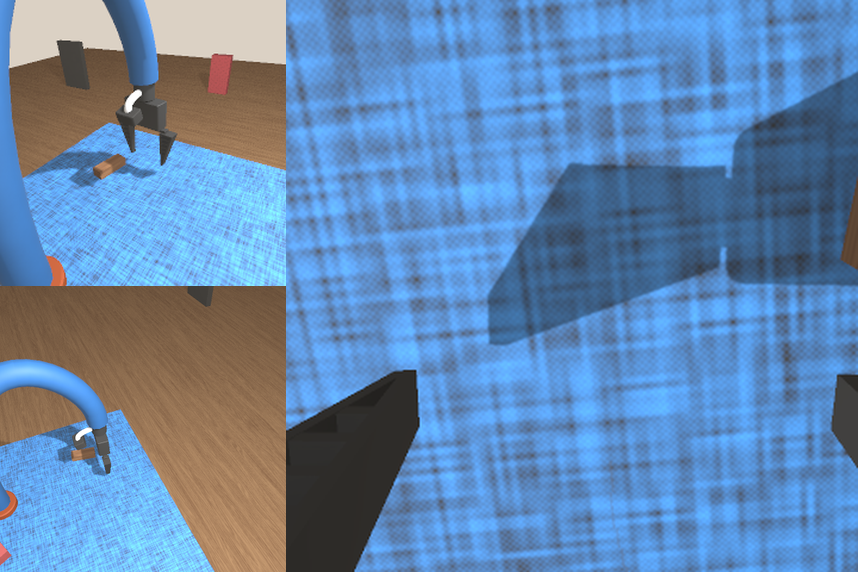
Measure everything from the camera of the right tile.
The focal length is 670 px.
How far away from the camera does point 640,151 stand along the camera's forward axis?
15.1 centimetres

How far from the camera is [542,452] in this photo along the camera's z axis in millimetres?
172

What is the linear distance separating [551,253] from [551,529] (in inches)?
2.94

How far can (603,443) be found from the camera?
0.560 feet

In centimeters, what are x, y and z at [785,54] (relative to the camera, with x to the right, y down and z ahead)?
(4.7, -5.0, 14.5)

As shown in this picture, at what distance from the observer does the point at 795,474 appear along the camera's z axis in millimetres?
172

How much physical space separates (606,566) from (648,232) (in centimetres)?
9.2

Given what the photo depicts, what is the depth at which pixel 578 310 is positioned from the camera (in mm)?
162

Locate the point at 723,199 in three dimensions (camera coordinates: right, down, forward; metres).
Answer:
(0.035, -0.020, 0.154)

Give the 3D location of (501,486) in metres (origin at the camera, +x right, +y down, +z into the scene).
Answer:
(-0.018, 0.052, 0.175)

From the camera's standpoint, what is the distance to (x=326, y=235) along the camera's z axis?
15.8cm

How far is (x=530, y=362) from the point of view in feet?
0.543

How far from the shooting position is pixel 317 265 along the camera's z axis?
0.160 meters

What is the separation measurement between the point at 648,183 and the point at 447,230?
0.157 ft

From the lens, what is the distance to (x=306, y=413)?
17.0cm
